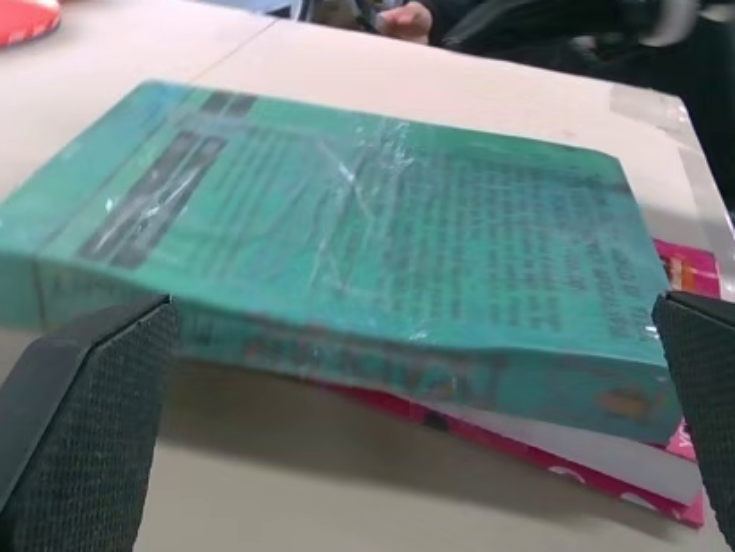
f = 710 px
Input: Does the gap between the lens and the book at x=317, y=234 exceed 19 in?
Output: No
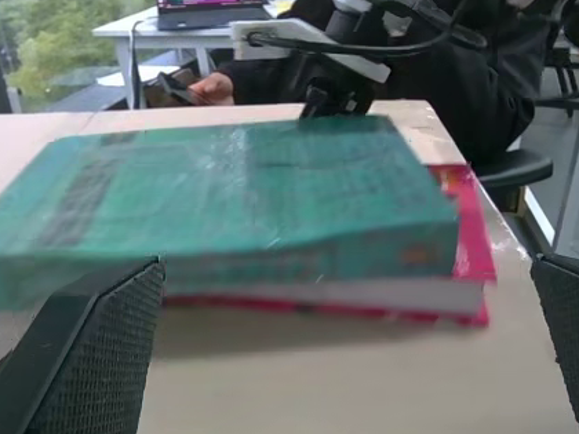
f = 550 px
Input: Does the gap between the lens and the spot at pixel x=350, y=361 exceed 20 in?
Output: No
